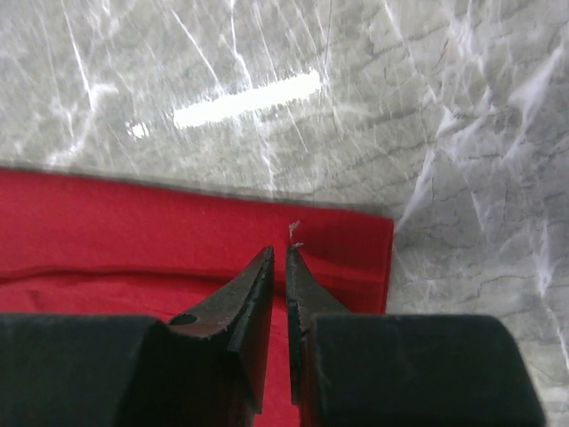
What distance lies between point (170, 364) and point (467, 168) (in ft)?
0.39

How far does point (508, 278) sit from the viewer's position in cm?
13.7

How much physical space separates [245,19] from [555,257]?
0.486ft

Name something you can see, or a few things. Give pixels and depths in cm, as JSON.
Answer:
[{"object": "hem", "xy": [133, 222], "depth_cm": 20.0}]

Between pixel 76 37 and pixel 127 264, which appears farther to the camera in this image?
pixel 127 264

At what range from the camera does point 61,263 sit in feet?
0.82

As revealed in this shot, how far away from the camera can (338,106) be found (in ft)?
0.45

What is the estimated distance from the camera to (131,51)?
0.537 feet

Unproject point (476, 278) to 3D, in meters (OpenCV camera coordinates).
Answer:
(0.075, 0.028, 0.142)

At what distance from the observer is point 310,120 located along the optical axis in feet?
0.47

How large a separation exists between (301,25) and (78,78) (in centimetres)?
12.8

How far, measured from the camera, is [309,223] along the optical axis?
0.16 meters

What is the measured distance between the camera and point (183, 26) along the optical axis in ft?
0.49

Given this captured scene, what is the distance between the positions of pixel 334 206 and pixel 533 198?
74 mm

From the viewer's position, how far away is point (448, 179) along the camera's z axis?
0.431ft

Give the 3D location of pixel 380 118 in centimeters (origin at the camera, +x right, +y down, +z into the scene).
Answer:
(3.4, -3.5, 13.2)

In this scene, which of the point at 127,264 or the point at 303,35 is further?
the point at 127,264

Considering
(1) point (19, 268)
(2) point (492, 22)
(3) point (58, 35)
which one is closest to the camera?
(2) point (492, 22)
